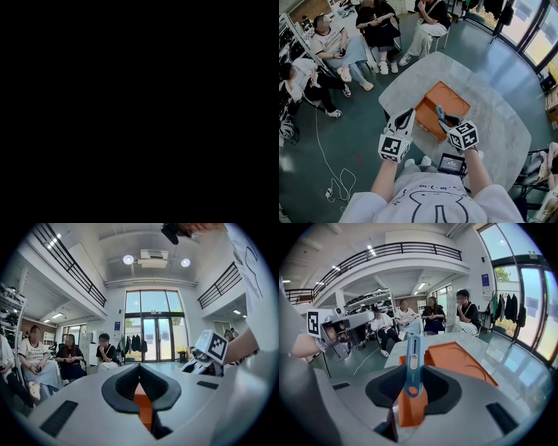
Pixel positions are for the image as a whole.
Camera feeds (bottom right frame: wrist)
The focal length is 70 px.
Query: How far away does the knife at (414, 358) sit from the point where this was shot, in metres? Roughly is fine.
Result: 0.1 metres
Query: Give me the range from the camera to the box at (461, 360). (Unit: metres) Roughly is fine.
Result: 0.2 metres
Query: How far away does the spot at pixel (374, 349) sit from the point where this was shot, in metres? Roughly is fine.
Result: 1.8 metres
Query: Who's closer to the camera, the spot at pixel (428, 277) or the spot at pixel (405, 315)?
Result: the spot at pixel (405, 315)
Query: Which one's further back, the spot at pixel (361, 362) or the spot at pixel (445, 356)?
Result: the spot at pixel (361, 362)
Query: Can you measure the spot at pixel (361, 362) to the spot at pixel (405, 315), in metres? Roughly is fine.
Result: 1.7 metres
